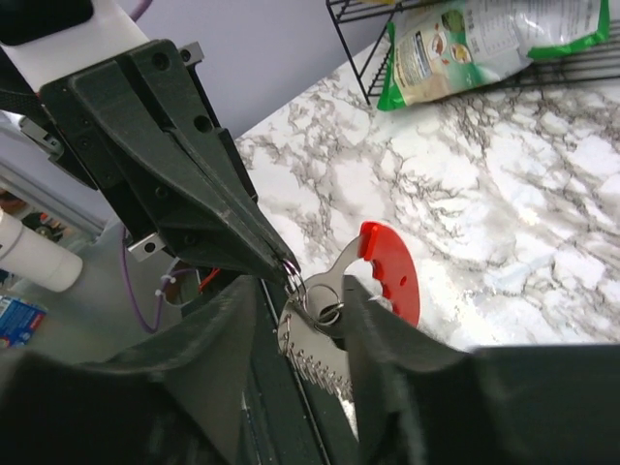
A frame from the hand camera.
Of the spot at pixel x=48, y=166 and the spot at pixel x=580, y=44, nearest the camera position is the spot at pixel x=580, y=44.
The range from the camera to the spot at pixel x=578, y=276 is 0.341 m.
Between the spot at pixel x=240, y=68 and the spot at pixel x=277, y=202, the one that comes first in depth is the spot at pixel x=277, y=202.
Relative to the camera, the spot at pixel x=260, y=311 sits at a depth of 0.482 m.
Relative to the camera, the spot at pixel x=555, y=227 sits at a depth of 0.374 m.
